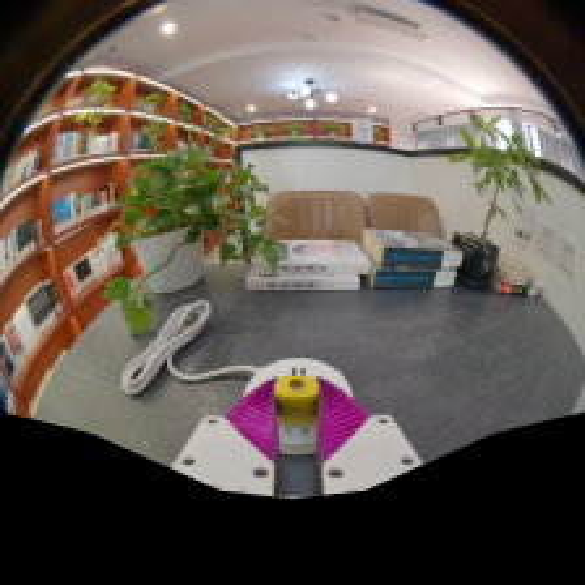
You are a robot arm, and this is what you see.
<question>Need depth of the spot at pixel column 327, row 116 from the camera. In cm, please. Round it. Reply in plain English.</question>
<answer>Estimated at 357 centimetres.</answer>
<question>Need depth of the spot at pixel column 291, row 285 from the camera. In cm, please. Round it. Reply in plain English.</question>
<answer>Estimated at 42 centimetres.</answer>
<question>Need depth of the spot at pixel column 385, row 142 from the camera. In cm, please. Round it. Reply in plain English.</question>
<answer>Estimated at 366 centimetres.</answer>
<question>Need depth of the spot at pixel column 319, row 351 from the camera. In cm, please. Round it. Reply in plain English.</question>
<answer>Estimated at 28 centimetres.</answer>
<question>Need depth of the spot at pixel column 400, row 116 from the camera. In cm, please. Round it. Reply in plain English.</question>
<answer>Estimated at 293 centimetres.</answer>
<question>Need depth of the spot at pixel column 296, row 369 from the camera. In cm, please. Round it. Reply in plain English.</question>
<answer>Estimated at 22 centimetres.</answer>
